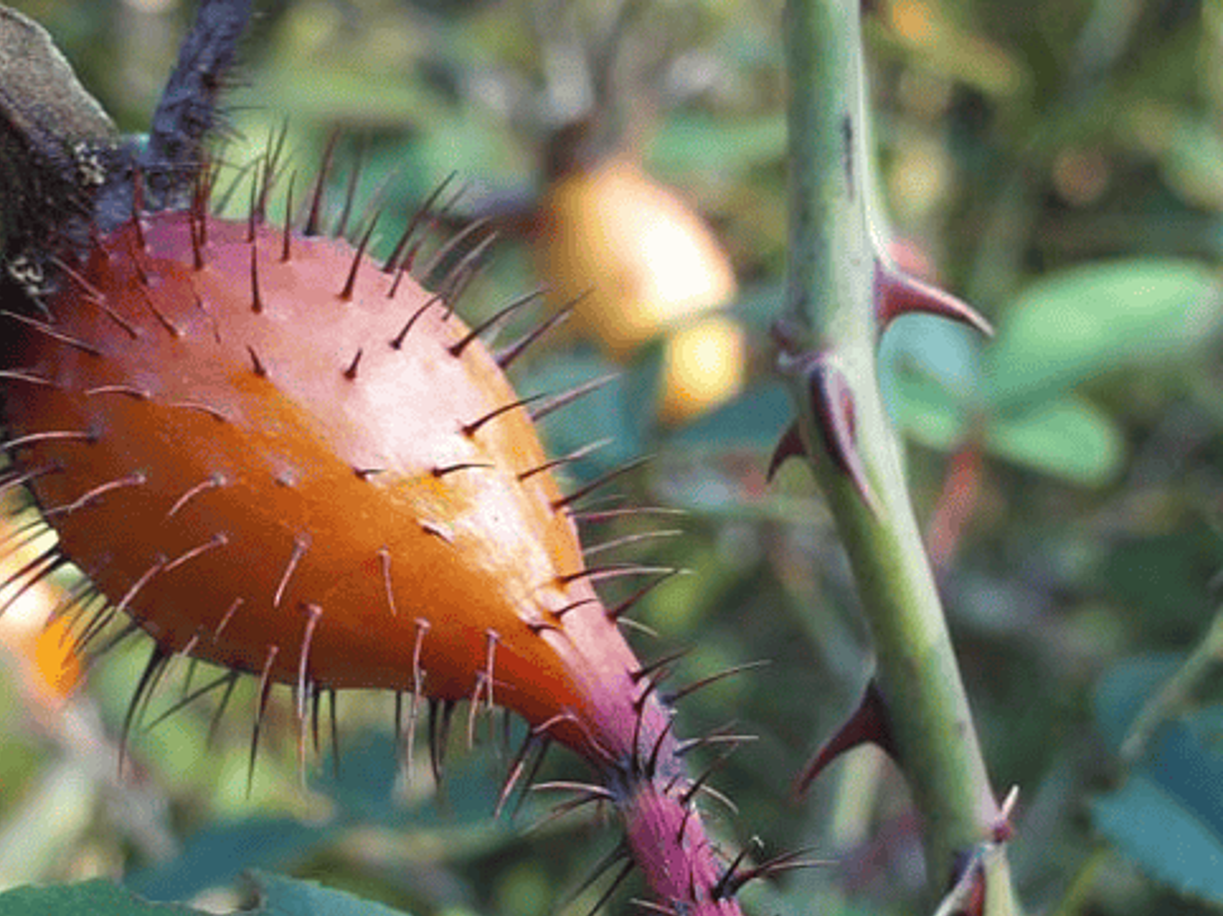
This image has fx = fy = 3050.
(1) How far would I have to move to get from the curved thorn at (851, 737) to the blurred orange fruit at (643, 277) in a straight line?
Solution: Approx. 10.5 centimeters
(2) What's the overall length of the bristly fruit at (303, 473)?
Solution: Approx. 2.2 centimeters
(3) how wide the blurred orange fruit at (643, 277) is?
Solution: Approx. 1.2 centimeters
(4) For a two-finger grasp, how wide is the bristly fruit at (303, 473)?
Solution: Approx. 1.4 centimeters
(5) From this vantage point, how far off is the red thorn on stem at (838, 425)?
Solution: Approx. 9.9 centimeters
